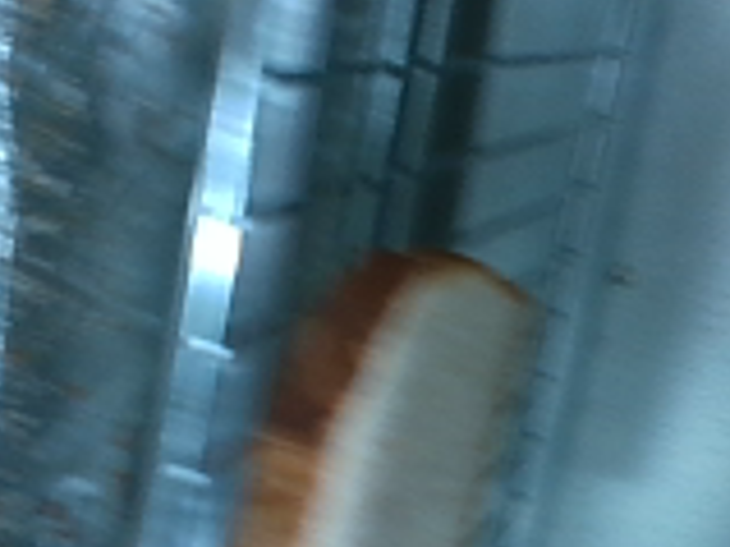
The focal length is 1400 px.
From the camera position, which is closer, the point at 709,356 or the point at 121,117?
the point at 121,117

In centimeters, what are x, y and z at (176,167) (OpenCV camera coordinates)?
(-3.9, -2.2, 29.6)

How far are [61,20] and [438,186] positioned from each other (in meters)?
0.163

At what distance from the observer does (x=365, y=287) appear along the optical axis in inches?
8.17

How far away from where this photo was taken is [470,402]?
259 mm

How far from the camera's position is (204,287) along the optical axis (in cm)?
18.2

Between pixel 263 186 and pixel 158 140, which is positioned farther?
pixel 158 140

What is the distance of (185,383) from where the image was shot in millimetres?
186

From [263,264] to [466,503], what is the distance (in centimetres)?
10.7

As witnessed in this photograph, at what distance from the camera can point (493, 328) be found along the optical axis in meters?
0.261

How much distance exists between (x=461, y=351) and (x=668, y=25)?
0.170m

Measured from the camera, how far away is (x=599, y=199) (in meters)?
0.391

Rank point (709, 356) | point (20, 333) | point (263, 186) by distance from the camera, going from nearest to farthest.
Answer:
point (263, 186) → point (20, 333) → point (709, 356)

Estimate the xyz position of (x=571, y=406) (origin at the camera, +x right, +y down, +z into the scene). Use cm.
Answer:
(6.0, 3.8, 40.2)

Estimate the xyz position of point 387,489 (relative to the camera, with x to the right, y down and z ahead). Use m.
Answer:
(0.004, 0.035, 0.226)

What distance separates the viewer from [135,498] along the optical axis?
1.051 ft

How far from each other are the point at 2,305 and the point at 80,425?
3.49 inches

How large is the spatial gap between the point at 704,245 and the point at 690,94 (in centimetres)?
4.2

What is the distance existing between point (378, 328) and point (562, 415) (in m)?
0.209

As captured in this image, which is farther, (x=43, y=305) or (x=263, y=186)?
(x=43, y=305)

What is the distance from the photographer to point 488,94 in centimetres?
38.8

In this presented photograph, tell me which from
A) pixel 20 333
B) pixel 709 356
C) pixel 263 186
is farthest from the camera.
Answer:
pixel 709 356

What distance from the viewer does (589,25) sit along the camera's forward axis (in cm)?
38.4
